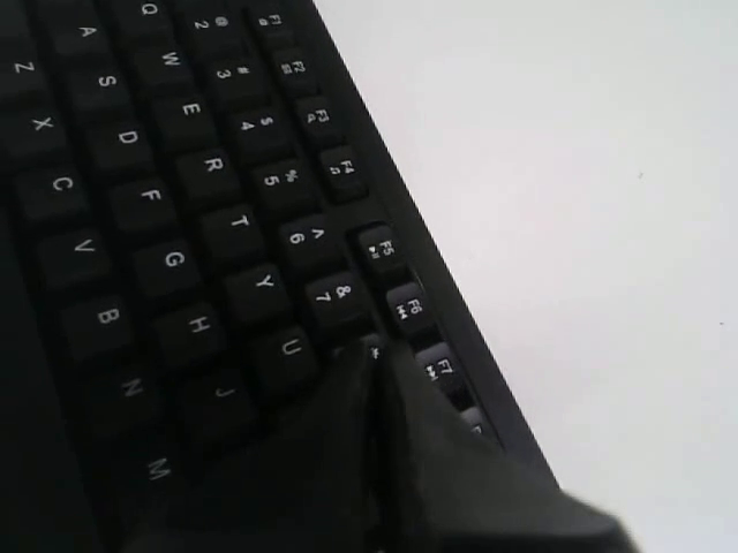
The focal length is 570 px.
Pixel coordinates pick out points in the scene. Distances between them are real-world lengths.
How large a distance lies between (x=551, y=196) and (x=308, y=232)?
0.367 feet

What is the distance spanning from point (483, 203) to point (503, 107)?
0.159 ft

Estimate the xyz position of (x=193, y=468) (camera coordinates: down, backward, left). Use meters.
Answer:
(0.050, -0.132, 0.040)

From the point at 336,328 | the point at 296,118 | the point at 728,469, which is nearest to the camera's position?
the point at 336,328

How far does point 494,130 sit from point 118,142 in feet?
0.46

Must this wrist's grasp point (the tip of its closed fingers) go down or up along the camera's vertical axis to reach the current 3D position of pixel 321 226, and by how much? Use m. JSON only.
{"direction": "up", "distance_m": 0.042}

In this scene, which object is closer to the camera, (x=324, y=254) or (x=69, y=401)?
(x=69, y=401)

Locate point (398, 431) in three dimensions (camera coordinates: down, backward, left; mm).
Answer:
(25, -81, -4)

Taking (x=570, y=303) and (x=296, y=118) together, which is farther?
(x=570, y=303)

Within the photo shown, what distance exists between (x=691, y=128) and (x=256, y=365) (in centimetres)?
23.7

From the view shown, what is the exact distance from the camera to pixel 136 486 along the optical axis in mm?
128

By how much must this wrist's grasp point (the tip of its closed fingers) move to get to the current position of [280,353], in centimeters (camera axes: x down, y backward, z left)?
(-0.8, -2.7, 2.4)

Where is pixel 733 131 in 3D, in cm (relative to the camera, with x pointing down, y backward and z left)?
(-5.9, -28.0, -17.9)

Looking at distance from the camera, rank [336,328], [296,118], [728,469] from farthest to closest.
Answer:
[728,469] → [296,118] → [336,328]

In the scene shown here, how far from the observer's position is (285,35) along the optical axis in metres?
0.19

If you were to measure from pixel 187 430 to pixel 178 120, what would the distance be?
8.6 centimetres

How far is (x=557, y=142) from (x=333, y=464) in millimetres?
203

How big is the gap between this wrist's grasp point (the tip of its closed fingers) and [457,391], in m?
0.04

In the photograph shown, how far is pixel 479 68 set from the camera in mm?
240

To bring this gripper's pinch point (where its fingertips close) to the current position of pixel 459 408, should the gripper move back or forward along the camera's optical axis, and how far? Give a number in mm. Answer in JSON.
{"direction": "forward", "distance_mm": 34}

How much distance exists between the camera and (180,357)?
0.14m

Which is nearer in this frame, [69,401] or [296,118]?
[69,401]

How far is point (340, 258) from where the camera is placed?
0.16m

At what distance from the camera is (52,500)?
0.12m

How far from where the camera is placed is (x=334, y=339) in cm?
15.3

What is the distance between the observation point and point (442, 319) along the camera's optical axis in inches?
6.52

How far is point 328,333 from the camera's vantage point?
15.3cm
